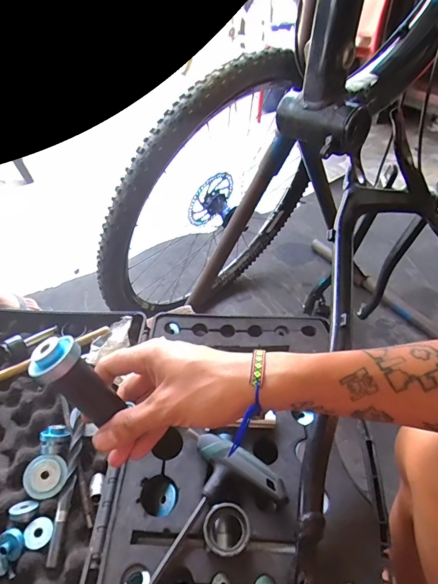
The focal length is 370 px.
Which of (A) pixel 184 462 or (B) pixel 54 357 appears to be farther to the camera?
(A) pixel 184 462

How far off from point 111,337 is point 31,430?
0.471 ft

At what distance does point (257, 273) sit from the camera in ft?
4.131

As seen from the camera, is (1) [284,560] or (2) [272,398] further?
(1) [284,560]

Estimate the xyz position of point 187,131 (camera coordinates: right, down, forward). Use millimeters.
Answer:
(-50, -259, 601)

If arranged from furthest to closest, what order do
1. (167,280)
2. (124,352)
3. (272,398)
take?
(167,280) > (124,352) > (272,398)

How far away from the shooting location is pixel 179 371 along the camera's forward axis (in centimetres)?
27.7

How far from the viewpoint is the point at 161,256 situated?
1.221 meters

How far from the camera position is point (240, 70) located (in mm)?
591

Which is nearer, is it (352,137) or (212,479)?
(212,479)

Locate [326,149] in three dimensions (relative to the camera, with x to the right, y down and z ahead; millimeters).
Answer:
(112, -148, 388)

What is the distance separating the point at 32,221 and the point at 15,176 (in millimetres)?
684

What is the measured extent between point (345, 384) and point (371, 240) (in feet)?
4.395

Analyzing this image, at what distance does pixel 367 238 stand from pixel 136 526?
1374mm

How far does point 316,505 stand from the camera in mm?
334

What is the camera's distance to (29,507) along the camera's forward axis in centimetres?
36.6

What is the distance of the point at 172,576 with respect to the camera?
0.321 m

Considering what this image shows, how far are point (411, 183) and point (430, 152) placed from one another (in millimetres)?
1747

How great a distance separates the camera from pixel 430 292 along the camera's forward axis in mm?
1212

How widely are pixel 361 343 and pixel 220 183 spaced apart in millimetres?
587

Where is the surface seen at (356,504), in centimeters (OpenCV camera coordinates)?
(13.3, 20.6, 36.1)

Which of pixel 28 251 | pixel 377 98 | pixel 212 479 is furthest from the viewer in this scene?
pixel 28 251

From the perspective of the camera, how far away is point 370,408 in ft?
0.870
